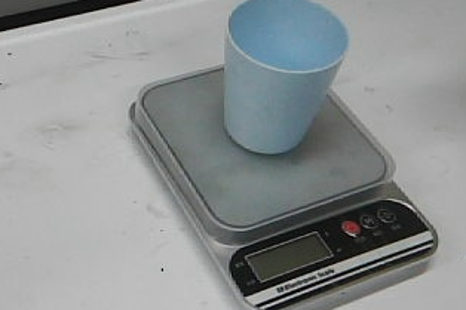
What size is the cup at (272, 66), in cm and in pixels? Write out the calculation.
Real span: about 9.9 cm
Edge pixels: (238, 143), (303, 0)
Span in pixels = sqrt((303 - 238)^2 + (143 - 0)^2) = 157 px
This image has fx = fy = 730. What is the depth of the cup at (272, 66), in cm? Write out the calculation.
Distance = focal length * real span / span in pixels = 730 * 9.9 / 157 = 46.0 cm
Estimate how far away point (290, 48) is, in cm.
47.6
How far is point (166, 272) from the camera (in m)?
0.467
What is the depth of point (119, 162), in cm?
52.6
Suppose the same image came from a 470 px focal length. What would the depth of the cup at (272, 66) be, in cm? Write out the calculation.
Distance = focal length * real span / span in pixels = 470 * 9.9 / 157 = 29.6 cm
